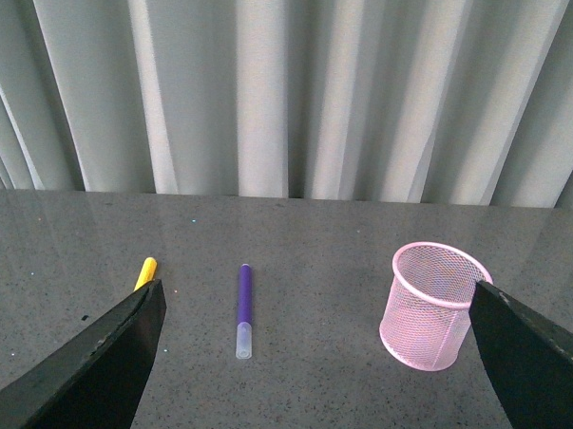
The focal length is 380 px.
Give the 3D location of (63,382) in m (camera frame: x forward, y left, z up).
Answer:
(0.063, 0.038, -0.028)

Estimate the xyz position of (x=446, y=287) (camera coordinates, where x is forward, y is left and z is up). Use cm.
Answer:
(39.9, -16.7, -7.6)

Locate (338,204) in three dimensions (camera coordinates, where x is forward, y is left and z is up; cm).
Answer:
(66.0, -9.0, 1.7)

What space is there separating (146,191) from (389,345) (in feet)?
1.69

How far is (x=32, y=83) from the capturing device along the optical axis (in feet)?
1.87

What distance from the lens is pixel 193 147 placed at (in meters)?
0.63

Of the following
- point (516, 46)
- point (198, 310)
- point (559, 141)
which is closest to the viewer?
point (198, 310)

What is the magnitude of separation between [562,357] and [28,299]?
0.51 metres

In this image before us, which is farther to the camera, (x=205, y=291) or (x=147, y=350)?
(x=205, y=291)

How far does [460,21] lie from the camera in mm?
493

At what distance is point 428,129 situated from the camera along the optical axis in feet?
1.92

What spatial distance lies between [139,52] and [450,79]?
1.466 ft

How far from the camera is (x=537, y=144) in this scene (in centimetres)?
64.1

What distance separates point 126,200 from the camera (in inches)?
25.19

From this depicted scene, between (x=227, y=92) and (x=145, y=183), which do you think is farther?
(x=145, y=183)

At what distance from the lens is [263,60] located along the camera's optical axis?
0.54m

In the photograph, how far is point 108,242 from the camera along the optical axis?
533mm

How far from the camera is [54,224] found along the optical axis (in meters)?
0.57

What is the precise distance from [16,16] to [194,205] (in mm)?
365

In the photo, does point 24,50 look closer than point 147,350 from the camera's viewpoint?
No

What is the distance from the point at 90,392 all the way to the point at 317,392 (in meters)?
0.32

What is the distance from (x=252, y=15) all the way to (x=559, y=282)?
1.796 ft

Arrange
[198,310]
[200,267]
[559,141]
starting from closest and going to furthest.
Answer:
[198,310], [200,267], [559,141]
